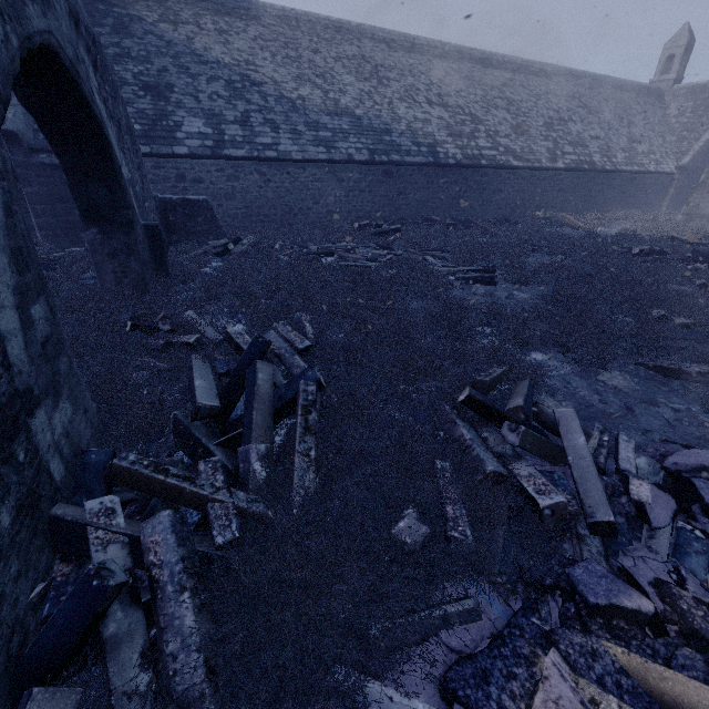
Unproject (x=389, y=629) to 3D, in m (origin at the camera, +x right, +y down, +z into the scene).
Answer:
(0.20, 1.55, 1.99)

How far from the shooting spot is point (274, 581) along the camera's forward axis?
89.0 inches

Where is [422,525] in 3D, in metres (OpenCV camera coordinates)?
(0.47, 1.18, 2.45)

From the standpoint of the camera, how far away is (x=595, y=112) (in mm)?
23688

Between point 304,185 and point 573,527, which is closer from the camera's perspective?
point 573,527

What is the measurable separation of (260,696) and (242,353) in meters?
3.42

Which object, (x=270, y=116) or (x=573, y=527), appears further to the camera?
(x=270, y=116)

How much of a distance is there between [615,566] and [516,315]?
4.41 metres

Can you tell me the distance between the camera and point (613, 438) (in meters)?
3.89

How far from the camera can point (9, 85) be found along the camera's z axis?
2.69 m

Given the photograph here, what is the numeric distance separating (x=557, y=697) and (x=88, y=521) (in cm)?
287

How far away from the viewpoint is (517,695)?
1.86 meters

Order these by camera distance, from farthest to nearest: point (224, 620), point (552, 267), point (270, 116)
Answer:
point (270, 116)
point (552, 267)
point (224, 620)

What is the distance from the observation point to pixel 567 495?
9.30 feet

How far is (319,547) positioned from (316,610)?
336 millimetres

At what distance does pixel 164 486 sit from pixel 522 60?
31039 mm

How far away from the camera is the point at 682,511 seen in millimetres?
3084

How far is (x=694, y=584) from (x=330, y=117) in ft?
56.8

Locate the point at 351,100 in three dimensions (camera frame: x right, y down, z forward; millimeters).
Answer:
(-123, -11296, 15750)

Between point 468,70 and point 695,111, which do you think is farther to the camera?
point 695,111

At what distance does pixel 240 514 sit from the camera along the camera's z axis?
2650 millimetres

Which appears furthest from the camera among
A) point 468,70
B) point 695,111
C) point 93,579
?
point 695,111

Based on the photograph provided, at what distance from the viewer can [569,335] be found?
560 centimetres
